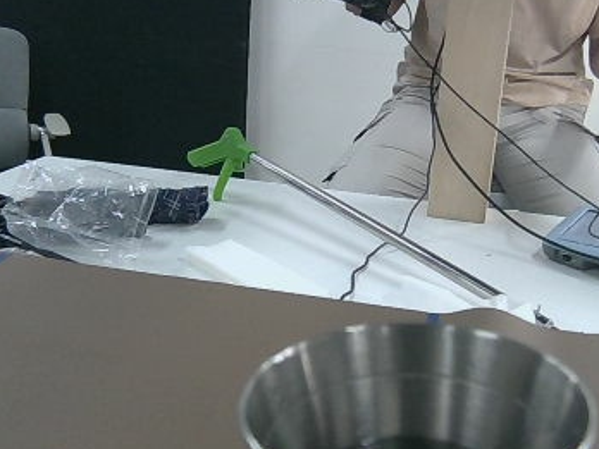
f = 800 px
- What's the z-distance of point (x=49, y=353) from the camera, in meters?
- 0.586 meters.
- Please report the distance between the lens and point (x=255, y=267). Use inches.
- 39.5 inches.
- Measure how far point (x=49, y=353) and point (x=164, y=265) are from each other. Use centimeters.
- 43.6 centimeters.
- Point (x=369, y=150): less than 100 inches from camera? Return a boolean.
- True
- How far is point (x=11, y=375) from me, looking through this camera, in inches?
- 21.9 inches.
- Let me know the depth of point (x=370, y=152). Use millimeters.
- 1557 millimeters.
